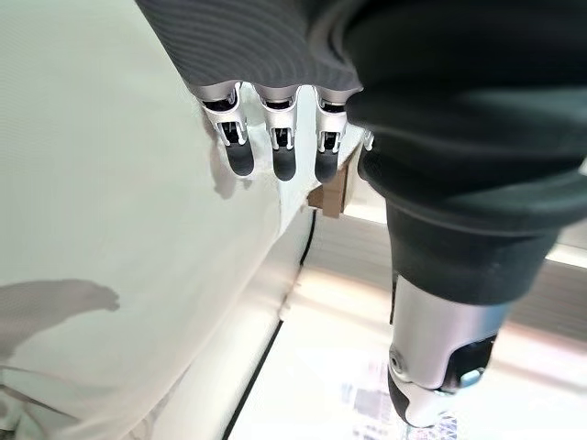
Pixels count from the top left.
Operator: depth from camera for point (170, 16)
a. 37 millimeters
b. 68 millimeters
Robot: b
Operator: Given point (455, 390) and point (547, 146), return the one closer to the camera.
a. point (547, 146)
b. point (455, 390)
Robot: a
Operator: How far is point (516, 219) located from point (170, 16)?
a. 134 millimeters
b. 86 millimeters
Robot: b
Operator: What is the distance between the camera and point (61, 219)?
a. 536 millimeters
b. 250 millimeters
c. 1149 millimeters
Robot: b
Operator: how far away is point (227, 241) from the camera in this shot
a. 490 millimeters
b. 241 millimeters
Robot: a
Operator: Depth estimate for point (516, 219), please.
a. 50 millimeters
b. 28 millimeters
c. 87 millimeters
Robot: a
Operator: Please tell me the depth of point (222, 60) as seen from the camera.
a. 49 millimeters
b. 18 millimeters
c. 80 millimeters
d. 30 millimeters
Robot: c
